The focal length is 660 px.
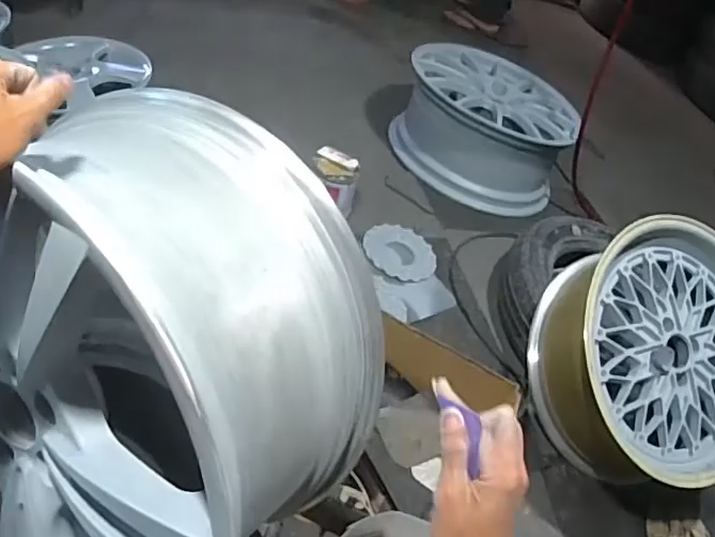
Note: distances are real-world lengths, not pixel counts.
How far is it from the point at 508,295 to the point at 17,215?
1147 millimetres

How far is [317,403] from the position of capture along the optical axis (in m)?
0.578

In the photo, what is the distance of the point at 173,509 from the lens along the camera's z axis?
432 mm

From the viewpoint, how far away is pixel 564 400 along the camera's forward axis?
3.639 ft

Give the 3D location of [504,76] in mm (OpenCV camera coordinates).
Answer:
(447, -558, 1837)

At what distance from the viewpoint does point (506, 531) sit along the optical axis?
448mm

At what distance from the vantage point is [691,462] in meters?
1.043

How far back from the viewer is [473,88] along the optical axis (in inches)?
67.38

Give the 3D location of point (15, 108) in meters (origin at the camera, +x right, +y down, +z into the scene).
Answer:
(-0.207, -0.107, 0.364)

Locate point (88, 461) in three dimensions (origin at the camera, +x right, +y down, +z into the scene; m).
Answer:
(-0.209, 0.151, 0.470)

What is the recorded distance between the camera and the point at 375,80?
6.905 feet

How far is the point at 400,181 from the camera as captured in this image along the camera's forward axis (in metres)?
1.694

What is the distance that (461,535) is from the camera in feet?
1.439
